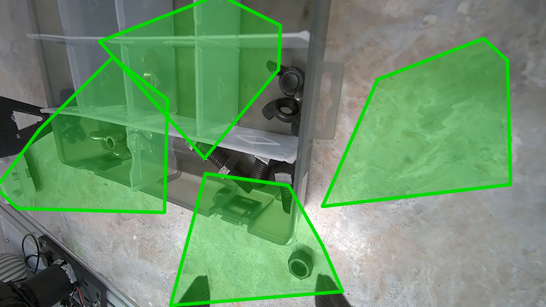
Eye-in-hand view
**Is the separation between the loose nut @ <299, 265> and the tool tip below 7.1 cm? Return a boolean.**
false

